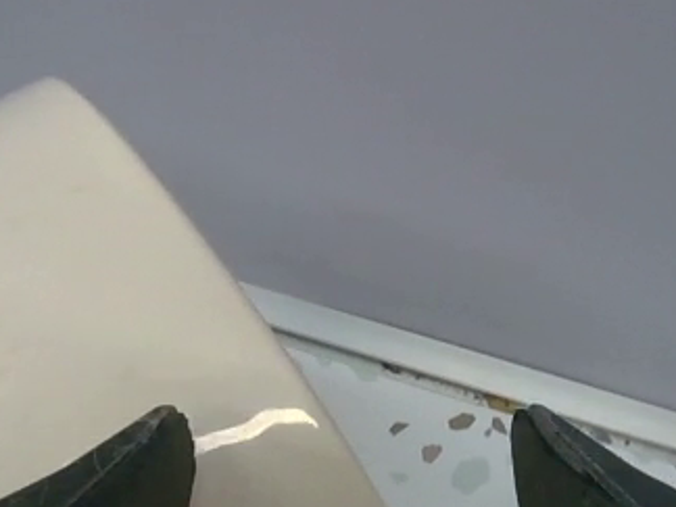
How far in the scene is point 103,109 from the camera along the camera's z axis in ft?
1.27

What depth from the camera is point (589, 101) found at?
0.29 metres

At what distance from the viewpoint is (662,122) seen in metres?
0.28

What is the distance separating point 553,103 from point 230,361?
0.602 ft

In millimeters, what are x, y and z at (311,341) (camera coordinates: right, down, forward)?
(-14, 47, 436)

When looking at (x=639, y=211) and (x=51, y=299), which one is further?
(x=639, y=211)

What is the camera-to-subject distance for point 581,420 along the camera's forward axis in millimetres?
415

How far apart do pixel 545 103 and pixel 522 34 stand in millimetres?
31

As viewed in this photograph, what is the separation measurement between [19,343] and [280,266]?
0.959ft

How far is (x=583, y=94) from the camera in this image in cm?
28.6

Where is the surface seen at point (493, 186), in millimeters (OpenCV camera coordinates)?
(64, -27, 339)

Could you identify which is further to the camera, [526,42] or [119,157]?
[526,42]

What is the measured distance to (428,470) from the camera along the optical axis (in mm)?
398

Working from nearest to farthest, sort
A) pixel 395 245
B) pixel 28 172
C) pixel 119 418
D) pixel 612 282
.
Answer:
pixel 119 418 → pixel 28 172 → pixel 612 282 → pixel 395 245

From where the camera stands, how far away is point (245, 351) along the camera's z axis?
0.16 metres

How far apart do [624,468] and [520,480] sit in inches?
1.39

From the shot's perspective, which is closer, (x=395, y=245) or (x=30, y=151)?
(x=30, y=151)

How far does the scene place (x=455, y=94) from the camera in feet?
1.00

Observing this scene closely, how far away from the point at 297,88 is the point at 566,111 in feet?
0.34

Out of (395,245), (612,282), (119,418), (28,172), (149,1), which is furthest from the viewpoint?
(395,245)

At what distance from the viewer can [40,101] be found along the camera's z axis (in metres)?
0.19

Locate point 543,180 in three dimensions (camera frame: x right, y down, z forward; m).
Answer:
(0.081, -0.029, 0.327)

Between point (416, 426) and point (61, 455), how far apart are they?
0.929 feet
